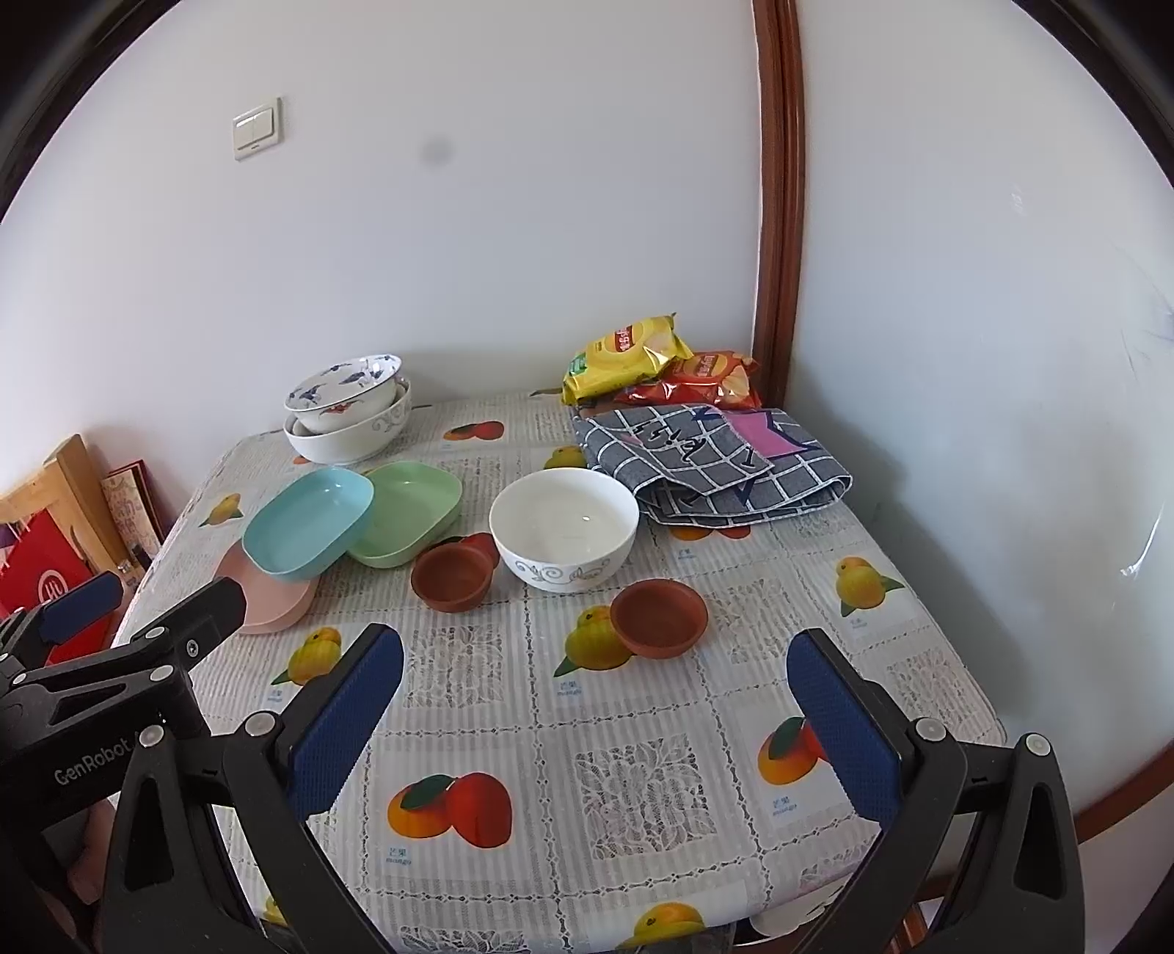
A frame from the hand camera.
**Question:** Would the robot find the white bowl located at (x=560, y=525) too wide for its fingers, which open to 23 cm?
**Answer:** no

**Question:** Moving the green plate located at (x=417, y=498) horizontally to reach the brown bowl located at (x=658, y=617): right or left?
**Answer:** right

